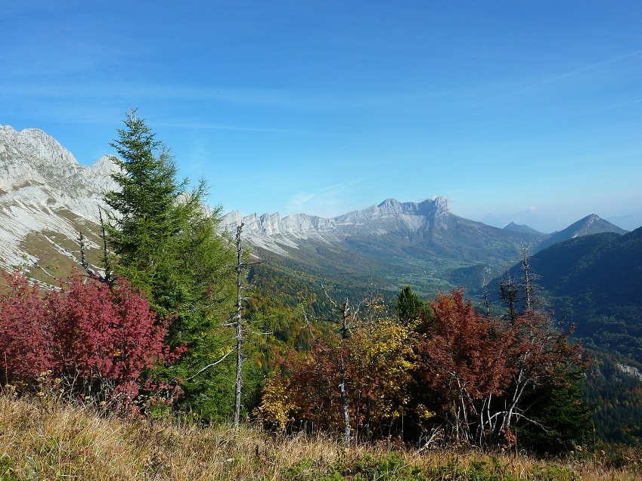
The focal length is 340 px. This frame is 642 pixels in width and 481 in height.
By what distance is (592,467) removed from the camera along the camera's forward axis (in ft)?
21.5

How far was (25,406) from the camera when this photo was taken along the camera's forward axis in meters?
5.29

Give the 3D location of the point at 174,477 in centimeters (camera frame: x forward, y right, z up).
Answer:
(403, -176, -285)

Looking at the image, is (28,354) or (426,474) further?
(28,354)

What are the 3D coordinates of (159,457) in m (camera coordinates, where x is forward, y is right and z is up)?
(4.27, -2.06, -2.77)

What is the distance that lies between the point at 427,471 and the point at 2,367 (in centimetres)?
1273

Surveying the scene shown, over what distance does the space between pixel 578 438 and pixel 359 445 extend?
741 inches

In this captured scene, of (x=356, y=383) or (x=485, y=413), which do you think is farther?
(x=485, y=413)

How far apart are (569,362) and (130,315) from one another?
1656 centimetres

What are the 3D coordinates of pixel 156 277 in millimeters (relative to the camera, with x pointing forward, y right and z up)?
(15245, -7494, -1702)

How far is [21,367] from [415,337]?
16.5 metres

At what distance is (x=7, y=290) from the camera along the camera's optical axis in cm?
1095

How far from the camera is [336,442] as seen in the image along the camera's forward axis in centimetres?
700

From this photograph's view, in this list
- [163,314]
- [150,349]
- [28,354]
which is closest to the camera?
[28,354]

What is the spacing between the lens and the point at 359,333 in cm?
1490

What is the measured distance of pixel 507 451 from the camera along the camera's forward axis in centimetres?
1029

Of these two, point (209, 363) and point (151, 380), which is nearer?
point (151, 380)

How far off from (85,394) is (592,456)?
15.1 meters

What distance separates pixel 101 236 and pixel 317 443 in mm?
15000

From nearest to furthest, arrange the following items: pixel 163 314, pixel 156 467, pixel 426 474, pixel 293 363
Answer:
pixel 156 467, pixel 426 474, pixel 163 314, pixel 293 363

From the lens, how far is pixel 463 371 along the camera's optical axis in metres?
12.4

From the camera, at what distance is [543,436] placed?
57.9ft

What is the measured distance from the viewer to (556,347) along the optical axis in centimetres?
1354
